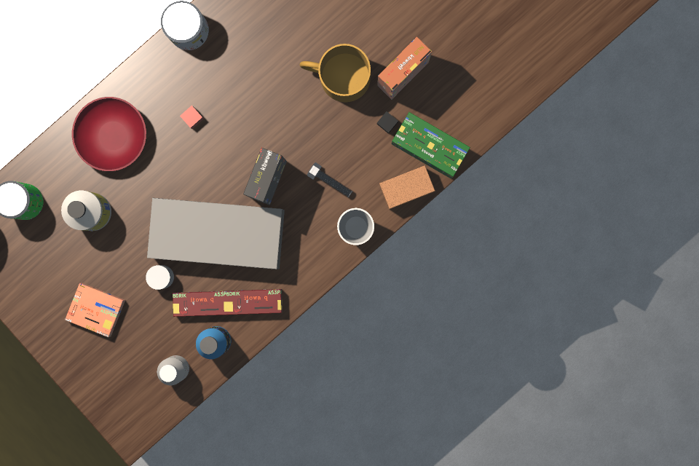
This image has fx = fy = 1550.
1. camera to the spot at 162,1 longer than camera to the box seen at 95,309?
yes
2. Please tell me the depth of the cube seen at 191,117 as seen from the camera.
Its depth is about 2.8 m.
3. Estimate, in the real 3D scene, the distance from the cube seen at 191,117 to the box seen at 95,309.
approx 0.4 m
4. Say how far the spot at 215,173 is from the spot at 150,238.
roughly 0.2 m
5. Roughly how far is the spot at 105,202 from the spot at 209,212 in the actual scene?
roughly 0.2 m
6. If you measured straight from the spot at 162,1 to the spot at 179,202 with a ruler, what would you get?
I'd say 1.1 m.
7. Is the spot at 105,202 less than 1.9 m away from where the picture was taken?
no
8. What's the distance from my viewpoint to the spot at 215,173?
I'd say 2.8 m.
